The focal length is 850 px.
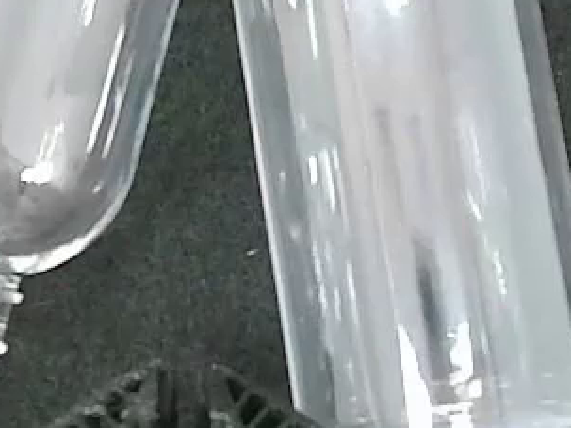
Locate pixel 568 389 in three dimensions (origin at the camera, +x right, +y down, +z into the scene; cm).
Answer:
(3.7, 2.3, 11.3)

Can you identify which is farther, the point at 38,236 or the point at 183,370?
the point at 183,370

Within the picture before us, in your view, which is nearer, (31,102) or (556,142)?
(31,102)

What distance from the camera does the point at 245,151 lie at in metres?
0.142

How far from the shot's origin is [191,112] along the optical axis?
0.142m

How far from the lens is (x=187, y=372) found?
136 millimetres

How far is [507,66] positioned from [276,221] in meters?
0.042

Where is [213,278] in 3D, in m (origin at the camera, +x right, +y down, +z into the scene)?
(-0.012, 0.010, 0.138)

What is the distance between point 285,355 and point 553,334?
4.2 cm

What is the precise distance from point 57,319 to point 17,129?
38 millimetres

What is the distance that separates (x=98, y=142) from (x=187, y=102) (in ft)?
0.092

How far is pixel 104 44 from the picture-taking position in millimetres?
118

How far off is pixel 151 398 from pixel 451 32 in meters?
0.065

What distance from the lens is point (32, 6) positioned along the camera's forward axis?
0.113m

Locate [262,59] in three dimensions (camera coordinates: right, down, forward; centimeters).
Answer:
(-0.4, -2.5, 13.8)

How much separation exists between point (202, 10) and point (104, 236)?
41 millimetres

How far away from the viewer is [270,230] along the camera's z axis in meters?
0.139

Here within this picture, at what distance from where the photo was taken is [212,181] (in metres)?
0.141

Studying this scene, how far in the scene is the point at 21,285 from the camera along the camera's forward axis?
0.136 m

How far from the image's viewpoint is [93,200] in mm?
118
